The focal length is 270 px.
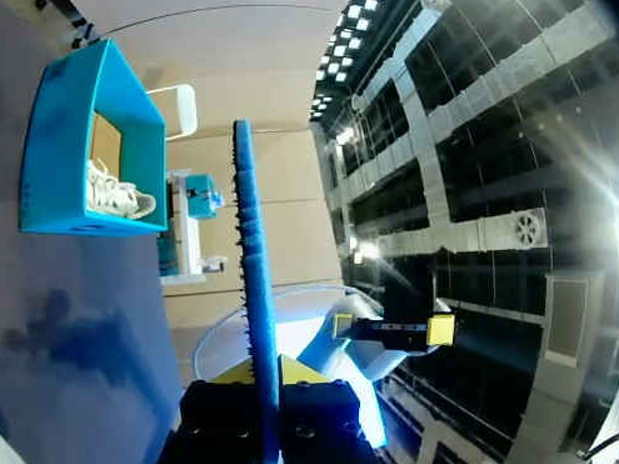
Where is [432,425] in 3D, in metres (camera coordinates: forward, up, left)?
(4.004, -3.908, -2.764)

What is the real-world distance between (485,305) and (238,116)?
4.396 meters

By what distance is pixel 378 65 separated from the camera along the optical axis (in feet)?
16.267

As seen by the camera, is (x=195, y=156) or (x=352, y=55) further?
(x=352, y=55)

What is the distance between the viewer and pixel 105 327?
41.9 centimetres

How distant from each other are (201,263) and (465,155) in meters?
4.095

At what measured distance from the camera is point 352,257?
678.0 centimetres

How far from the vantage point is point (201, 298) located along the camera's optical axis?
6.658 ft

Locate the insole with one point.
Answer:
(251, 284)

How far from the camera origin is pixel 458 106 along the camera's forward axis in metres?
3.470

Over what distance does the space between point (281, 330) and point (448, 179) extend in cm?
380.2

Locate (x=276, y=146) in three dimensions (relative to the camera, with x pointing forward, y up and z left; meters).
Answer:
(2.614, 0.878, 0.315)

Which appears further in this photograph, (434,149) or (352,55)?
(352,55)

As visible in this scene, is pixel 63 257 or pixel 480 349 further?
pixel 480 349

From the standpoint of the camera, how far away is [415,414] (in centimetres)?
448.4

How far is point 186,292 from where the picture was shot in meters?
2.019

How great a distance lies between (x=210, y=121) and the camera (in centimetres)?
243.6

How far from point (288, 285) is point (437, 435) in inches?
195.26
